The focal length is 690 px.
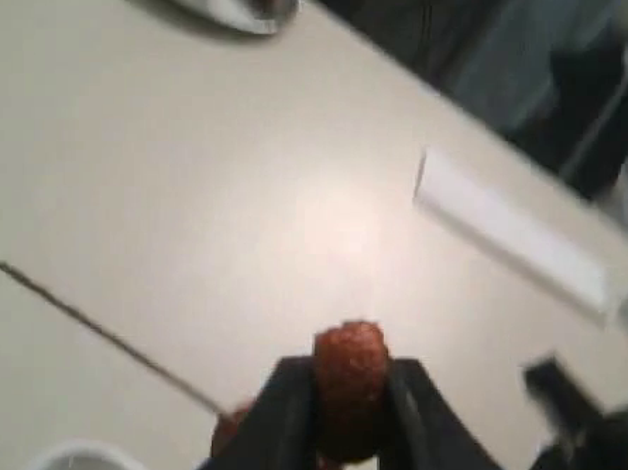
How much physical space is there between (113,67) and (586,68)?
2.978 feet

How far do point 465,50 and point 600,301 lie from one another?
1776mm

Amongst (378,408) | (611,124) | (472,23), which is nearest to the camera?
(378,408)

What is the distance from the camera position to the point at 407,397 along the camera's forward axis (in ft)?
0.325

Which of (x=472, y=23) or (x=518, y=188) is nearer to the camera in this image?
(x=518, y=188)

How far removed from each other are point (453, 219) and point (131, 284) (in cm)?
32.8

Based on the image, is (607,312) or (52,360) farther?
(607,312)

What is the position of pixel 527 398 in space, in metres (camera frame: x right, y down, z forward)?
(0.166, 0.128, 0.539)

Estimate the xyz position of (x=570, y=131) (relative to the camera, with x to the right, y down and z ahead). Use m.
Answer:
(0.456, -0.183, 1.215)

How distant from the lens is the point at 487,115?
2.250 m

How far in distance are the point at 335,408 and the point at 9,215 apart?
1.214 ft

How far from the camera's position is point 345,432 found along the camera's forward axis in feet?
0.355

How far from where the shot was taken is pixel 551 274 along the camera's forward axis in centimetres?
66.8

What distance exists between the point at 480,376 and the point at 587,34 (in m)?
1.483

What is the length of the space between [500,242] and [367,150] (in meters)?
0.155

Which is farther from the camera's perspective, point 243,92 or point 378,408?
point 243,92

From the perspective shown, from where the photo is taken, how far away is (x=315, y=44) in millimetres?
732

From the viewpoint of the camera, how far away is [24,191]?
17.40 inches

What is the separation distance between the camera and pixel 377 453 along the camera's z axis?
0.112 meters

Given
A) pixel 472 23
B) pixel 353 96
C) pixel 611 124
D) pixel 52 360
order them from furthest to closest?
pixel 472 23, pixel 611 124, pixel 353 96, pixel 52 360

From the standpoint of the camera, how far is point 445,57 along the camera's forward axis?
2370mm

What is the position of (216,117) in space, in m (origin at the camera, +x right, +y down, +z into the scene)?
(-0.080, -0.097, 0.577)

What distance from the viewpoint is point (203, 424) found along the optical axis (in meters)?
0.400
